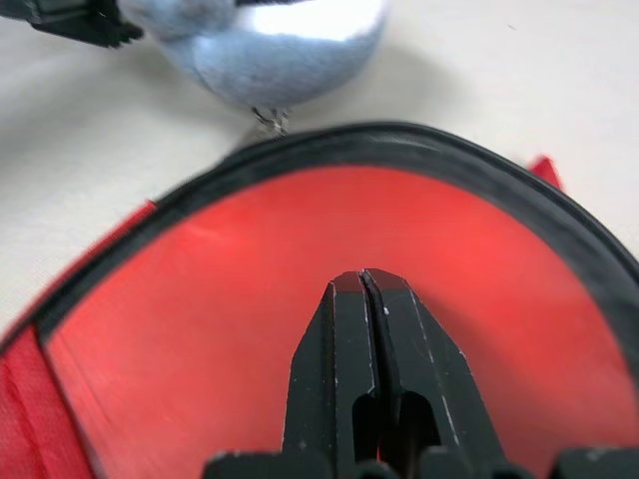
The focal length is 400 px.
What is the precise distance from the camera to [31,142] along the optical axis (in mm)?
186

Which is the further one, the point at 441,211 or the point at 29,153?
the point at 29,153

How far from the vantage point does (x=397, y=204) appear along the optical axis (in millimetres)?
127

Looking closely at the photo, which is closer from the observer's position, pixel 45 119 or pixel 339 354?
pixel 339 354

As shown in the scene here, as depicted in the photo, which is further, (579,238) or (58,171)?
(58,171)

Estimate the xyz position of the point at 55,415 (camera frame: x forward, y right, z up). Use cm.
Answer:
(10.0, -6.7, -4.5)

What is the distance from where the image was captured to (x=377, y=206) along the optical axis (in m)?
0.127

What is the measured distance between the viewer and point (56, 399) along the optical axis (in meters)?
0.102

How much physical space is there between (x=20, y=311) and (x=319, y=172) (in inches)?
4.61

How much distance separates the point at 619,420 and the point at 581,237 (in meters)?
0.052

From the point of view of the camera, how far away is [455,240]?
11.9 centimetres

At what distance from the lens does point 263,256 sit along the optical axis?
0.120m

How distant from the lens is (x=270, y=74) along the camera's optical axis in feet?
0.411

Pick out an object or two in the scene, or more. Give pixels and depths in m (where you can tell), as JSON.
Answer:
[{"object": "small metal link", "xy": [268, 120], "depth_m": 0.177}, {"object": "table tennis paddle", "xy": [301, 250]}]

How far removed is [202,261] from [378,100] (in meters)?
0.118

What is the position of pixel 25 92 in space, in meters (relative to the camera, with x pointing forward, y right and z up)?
(0.207, -0.154, 0.079)

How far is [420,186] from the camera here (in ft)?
0.427

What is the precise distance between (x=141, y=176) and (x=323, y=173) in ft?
0.281
